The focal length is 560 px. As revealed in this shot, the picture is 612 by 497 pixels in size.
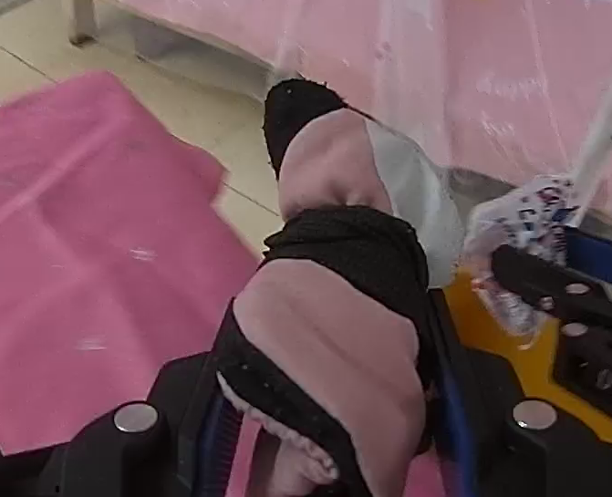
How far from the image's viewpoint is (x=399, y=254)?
11.1cm

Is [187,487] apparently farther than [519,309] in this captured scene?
No

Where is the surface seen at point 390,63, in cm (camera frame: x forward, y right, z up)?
(106.3, 16.8, 36.7)

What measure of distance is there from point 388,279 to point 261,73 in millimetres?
1386

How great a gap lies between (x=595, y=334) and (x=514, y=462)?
0.323ft

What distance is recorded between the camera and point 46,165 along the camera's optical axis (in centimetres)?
27.3

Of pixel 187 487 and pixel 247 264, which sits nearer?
pixel 187 487

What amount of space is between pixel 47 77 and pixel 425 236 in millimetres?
1792

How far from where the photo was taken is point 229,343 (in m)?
0.09

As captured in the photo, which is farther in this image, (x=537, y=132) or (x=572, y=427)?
(x=537, y=132)

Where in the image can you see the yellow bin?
(502, 326)

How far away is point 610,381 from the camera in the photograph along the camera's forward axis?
0.14 meters

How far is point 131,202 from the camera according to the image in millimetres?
261

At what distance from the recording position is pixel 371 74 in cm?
110.7

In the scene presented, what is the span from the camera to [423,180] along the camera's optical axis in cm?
12.3

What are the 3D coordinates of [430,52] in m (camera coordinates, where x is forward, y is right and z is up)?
(1.009, 0.238, 0.373)

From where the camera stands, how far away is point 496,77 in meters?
0.98

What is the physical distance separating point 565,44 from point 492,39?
0.466 feet
